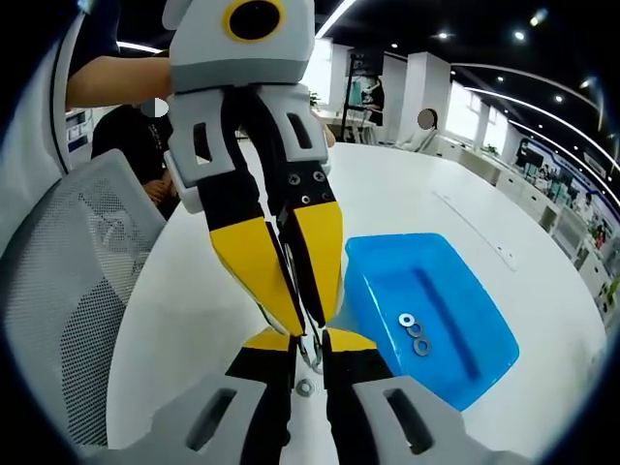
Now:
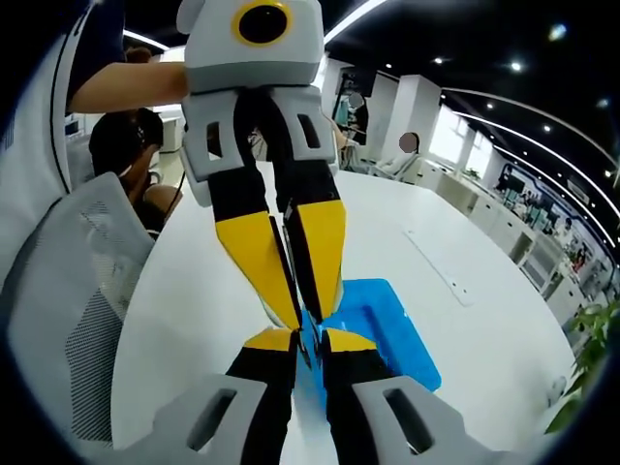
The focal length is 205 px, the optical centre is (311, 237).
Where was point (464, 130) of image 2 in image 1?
[478, 105]
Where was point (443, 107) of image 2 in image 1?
[454, 83]
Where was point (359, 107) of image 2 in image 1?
[375, 86]
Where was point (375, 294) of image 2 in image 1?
[430, 253]
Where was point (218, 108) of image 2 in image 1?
moved
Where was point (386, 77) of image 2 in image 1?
[393, 58]
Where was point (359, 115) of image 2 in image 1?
[375, 95]
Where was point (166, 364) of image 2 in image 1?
[173, 357]
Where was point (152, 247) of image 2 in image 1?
[161, 230]
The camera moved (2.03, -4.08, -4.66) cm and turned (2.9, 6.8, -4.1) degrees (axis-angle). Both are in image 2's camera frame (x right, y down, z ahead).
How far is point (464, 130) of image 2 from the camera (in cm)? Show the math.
Match in image 1: (478, 105)
Lens distortion: too large to triangulate
Depth by eye ≈ 381.7 cm
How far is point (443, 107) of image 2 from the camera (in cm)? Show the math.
Match in image 1: (454, 83)
Lens distortion: too large to triangulate
Depth by eye ≈ 343.4 cm
